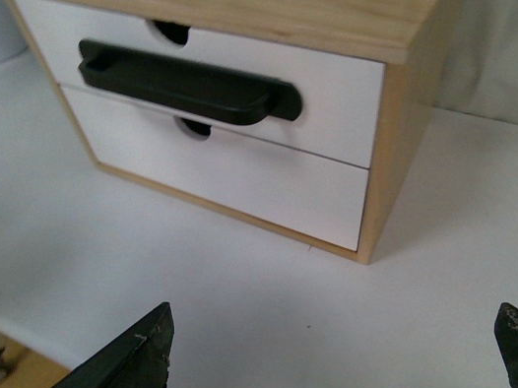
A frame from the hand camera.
(1) The drawer located at [333, 94]: nearer than 40 cm to the end effector's fingertips? (yes/no)
Solution: Yes
